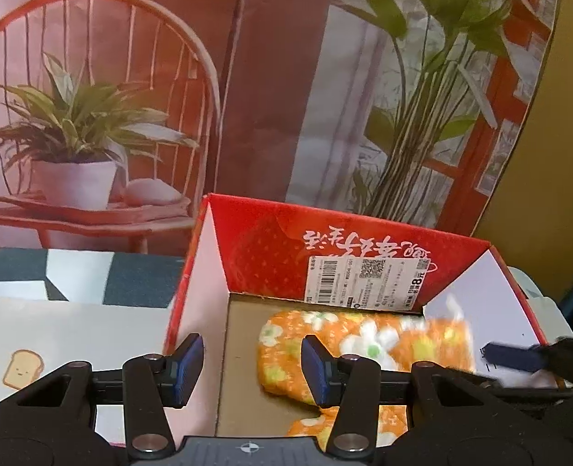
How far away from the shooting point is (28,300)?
0.292 m

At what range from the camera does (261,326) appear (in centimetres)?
33.0

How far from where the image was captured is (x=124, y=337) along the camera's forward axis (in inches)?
11.52

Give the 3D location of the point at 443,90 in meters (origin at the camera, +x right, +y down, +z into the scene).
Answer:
(0.234, -0.211, 0.433)

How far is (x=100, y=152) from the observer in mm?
420

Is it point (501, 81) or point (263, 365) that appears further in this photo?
point (501, 81)

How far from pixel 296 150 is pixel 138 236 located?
28.8 centimetres

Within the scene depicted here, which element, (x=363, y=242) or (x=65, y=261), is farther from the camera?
(x=65, y=261)

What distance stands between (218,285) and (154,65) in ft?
0.933

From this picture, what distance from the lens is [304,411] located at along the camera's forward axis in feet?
0.868

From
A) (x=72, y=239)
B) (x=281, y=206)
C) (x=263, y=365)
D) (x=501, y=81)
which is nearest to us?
(x=263, y=365)

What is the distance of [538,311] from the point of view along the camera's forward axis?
453mm

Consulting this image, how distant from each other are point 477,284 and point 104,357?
38.4 centimetres

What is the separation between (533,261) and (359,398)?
0.711m

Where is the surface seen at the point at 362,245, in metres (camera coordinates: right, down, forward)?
(0.072, 0.011, 0.318)

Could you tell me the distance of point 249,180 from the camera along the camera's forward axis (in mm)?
500

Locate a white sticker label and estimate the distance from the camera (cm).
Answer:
(367, 284), 34.4 cm

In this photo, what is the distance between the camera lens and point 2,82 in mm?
314
